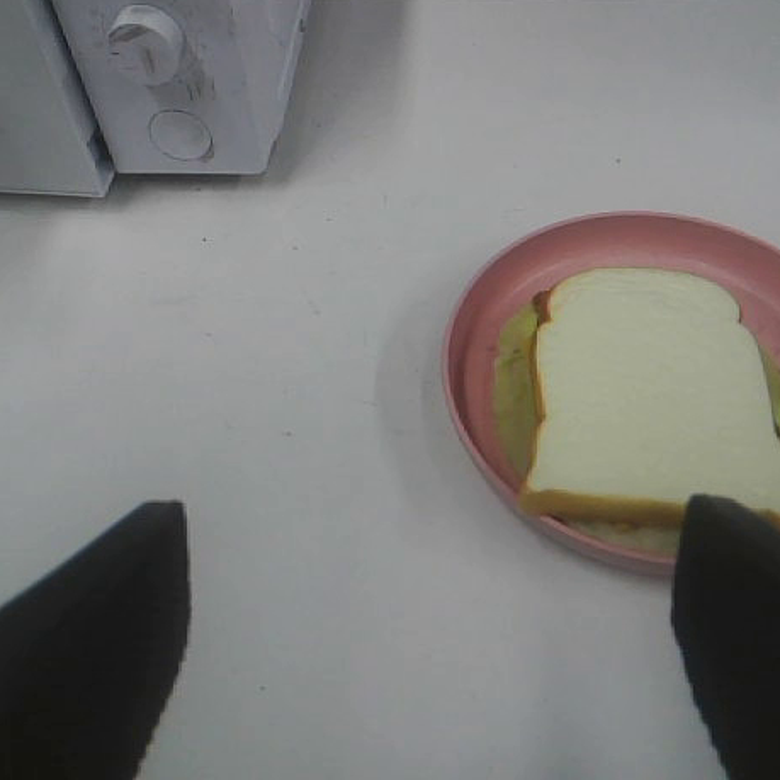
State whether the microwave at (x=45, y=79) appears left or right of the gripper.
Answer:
Left.
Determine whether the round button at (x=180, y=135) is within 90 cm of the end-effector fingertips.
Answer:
Yes.
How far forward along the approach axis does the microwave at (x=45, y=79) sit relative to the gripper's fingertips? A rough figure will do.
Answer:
16 in.
